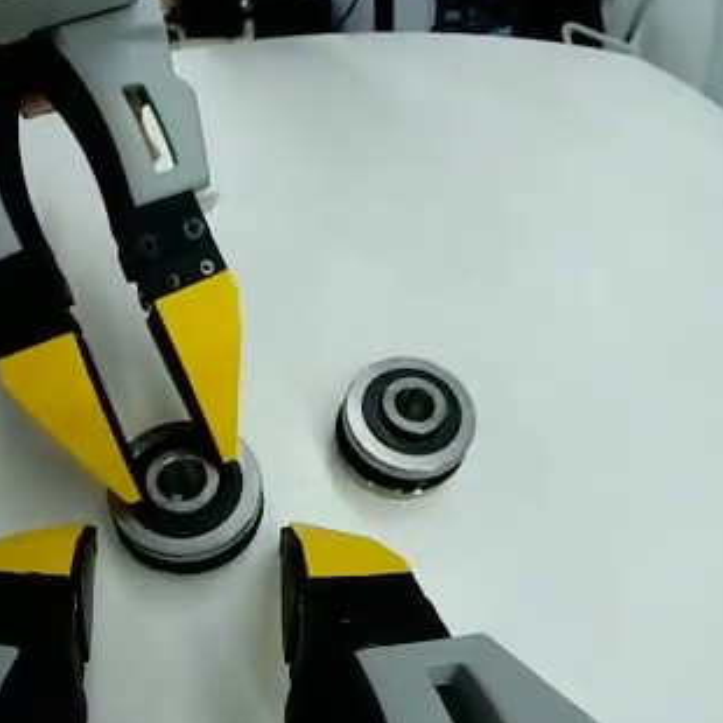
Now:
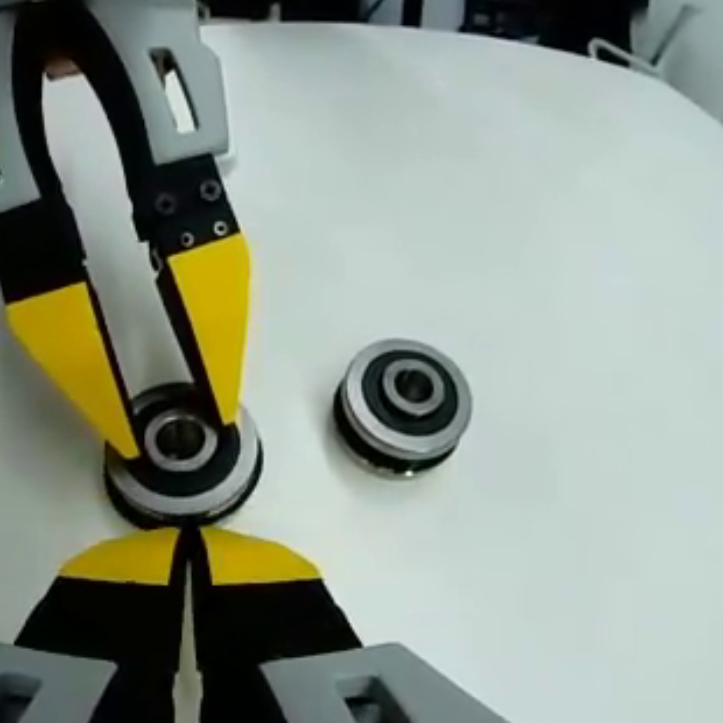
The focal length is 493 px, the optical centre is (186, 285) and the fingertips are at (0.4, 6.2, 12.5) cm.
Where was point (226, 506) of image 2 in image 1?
[233, 543]
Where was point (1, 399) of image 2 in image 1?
[2, 452]
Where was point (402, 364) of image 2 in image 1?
[402, 383]
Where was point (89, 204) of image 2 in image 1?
[74, 246]
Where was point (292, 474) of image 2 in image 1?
[299, 503]
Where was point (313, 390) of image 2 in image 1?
[314, 415]
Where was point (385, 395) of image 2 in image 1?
[387, 416]
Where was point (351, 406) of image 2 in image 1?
[352, 430]
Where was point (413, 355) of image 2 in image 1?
[413, 373]
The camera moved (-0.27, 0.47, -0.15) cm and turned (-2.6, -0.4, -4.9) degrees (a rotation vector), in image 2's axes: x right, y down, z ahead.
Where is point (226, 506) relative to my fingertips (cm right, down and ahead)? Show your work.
Match in image 1: (233, 543)
Lens distortion: too large to triangulate
Estimated depth ≈ 11.8 cm
Right of the camera ≈ 1.0 cm
Down from the camera ≈ 5.7 cm
From the fingertips = (right, down, depth) − fingertips = (1.0, 5.7, 11.8) − (0.4, 6.2, 12.5) = (0.6, -0.5, -0.7) cm
Between the fingers? yes
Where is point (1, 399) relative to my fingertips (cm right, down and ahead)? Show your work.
Match in image 1: (2, 452)
Lens distortion: too large to triangulate
Estimated depth ≈ 15.9 cm
Right of the camera ≈ -6.4 cm
Down from the camera ≈ 4.0 cm
From the fingertips = (right, down, depth) − fingertips = (-6.4, 4.0, 15.9) − (0.4, 6.2, 12.5) = (-6.8, -2.2, 3.4) cm
Between the fingers? no
